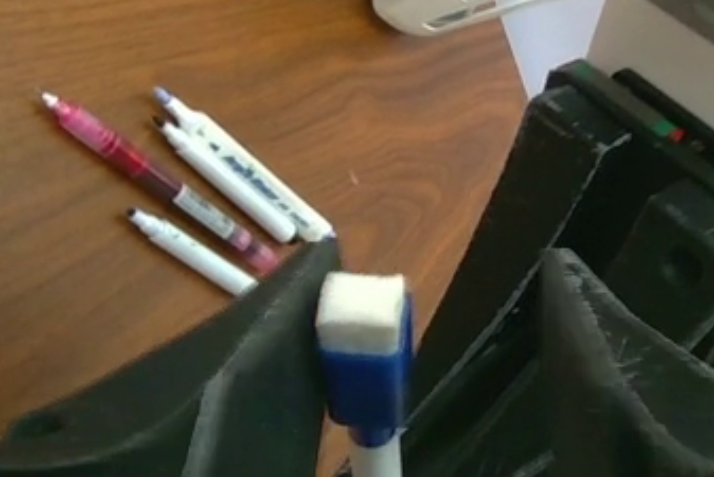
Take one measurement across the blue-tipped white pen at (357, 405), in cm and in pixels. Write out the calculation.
Actual span ≈ 1.2 cm
Edge pixels: (329, 405), (405, 405)
Span in pixels = 405 − 329 = 76 px
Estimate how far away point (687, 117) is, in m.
0.172
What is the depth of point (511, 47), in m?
0.689
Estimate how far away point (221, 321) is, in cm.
10.4
